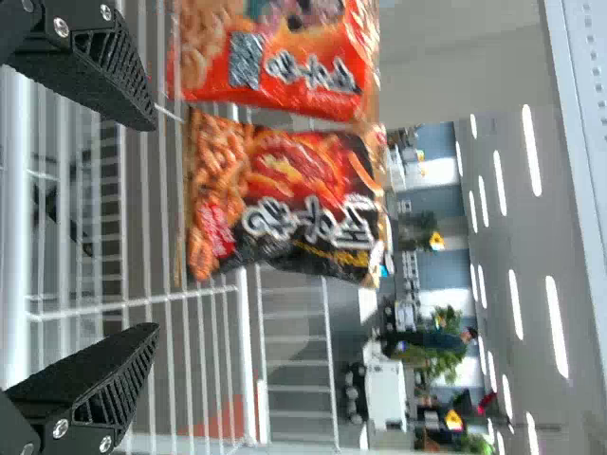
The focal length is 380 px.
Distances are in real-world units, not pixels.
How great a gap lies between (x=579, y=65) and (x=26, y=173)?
1.471ft

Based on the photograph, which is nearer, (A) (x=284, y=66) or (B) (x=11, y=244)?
(B) (x=11, y=244)

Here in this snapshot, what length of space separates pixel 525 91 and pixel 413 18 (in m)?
0.766

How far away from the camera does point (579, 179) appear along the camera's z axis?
0.334 meters

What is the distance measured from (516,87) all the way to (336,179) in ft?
5.967

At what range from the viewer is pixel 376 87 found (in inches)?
15.43

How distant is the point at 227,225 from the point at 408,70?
4.758 feet

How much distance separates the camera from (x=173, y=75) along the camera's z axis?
367 mm

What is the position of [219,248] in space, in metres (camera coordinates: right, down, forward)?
(-0.082, 0.022, 0.347)

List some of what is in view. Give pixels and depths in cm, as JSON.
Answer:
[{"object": "black bag", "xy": [295, 199], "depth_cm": 35.5}]

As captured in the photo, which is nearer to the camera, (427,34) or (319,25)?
(319,25)

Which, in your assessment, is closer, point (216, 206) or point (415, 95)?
point (216, 206)

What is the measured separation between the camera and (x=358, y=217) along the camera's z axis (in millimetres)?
362

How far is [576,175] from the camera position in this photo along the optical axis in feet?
1.099

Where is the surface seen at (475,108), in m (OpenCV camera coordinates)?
(0.889, -0.621, 1.969)

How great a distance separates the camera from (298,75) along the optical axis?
37.1cm

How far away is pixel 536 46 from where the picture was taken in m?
1.443

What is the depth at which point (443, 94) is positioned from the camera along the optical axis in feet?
5.838
